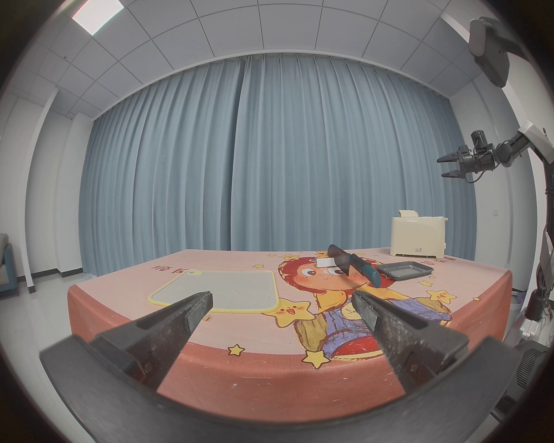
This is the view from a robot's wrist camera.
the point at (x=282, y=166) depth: 115.0 cm
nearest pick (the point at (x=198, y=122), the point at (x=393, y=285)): the point at (x=393, y=285)
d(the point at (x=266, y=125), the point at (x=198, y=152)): 65.7 cm
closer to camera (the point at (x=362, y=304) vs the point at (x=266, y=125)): the point at (x=362, y=304)
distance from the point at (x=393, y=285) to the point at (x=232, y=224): 106.1 cm
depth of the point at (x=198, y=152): 119.7 cm
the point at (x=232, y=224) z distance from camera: 113.7 cm
